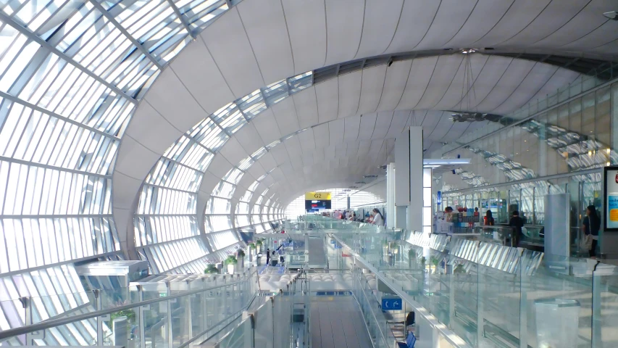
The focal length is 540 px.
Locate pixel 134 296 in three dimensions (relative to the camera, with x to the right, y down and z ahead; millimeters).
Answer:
(-2037, 1424, 6355)

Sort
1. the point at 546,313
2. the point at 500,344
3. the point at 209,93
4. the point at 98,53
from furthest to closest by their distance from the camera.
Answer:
the point at 209,93, the point at 98,53, the point at 500,344, the point at 546,313

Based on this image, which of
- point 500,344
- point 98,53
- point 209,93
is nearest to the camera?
point 500,344

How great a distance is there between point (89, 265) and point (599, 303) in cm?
2099

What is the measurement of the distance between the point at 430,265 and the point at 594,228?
11.9 m

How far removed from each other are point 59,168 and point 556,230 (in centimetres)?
1748

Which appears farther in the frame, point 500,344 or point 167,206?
point 167,206

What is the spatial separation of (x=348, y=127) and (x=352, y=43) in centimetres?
2599

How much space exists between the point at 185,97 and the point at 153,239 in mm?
11882

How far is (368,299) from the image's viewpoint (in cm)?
2023

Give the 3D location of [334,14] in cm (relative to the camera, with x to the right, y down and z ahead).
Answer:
(100, -624, 2139)

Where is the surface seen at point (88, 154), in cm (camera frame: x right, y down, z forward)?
(-934, -81, 2302)

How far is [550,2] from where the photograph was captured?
21984 millimetres

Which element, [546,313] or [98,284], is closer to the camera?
[546,313]

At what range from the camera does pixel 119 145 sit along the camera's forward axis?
24797 millimetres

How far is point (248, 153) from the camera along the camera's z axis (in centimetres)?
4284

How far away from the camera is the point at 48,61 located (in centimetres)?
1583

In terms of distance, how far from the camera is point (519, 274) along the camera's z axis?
15.5ft

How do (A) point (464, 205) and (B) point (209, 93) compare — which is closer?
(B) point (209, 93)

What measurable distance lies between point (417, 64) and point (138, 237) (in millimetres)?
19240

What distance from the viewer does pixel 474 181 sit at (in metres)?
36.2

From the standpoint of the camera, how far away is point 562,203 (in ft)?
53.4

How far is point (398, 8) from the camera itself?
21656 millimetres
